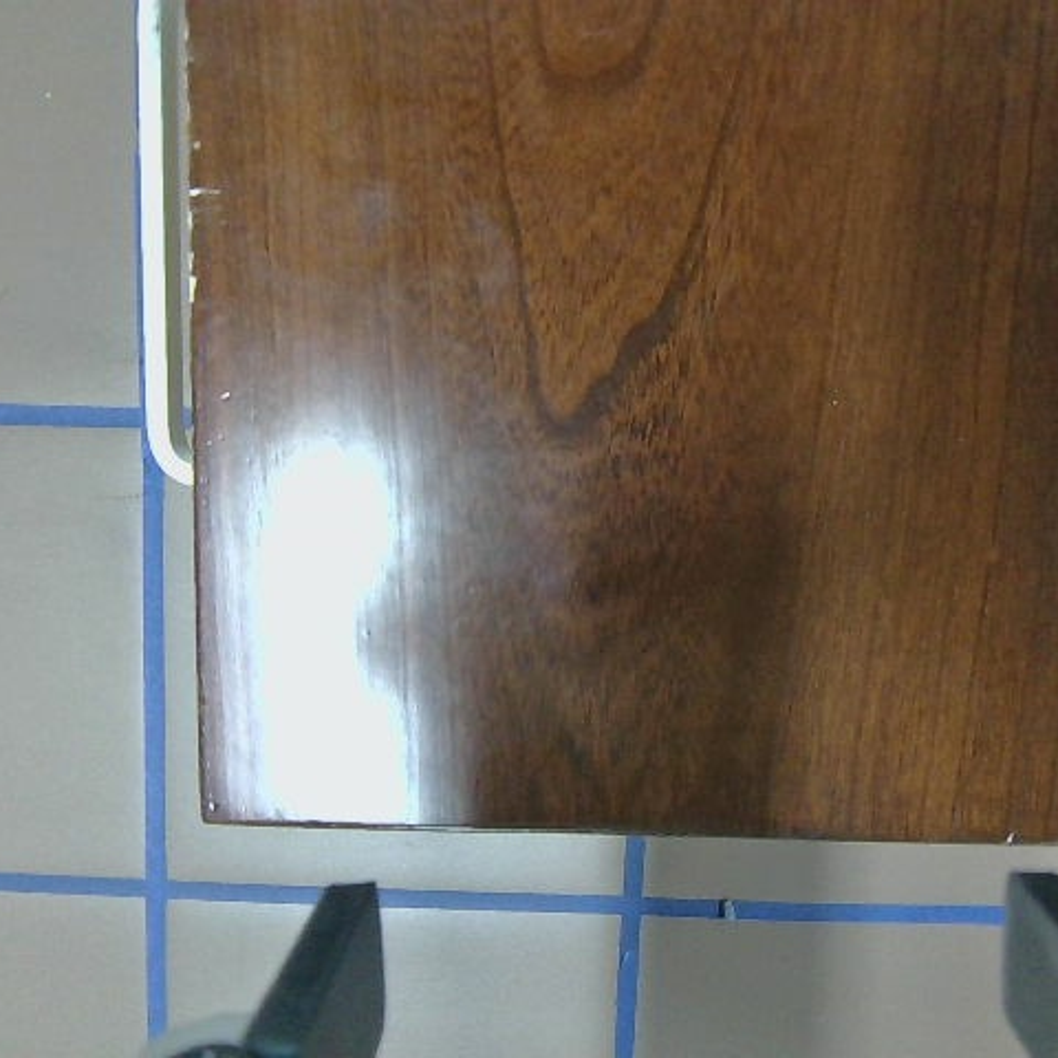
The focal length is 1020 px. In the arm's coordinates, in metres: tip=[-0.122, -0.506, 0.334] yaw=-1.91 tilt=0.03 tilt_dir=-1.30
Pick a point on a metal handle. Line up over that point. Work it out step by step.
Metal handle: pixel (162, 221)
Where the gripper would land: (640, 690)
Error right in the image ≈ -0.146 m
Error up in the image ≈ 0.144 m
Image right, in the arm's axes = (cos(yaw), sin(yaw)) = (cos(-1.91), sin(-1.91)) = (-0.333, -0.943)
Image up, in the arm's axes = (-sin(yaw), cos(yaw)) = (0.943, -0.333)
Move = error right × image right + error up × image up = -0.146 × (-0.333, -0.943) + 0.144 × (0.943, -0.333) = (0.184, 0.090) m
Target = tip + move = (-0.122, -0.506) + (0.184, 0.090) = (0.062, -0.416) m
Distance to move = √(0.184² + 0.090²) = 0.205 m
Already lined up (within 0.02 m)? 0.205 ≥ 0.02, so no
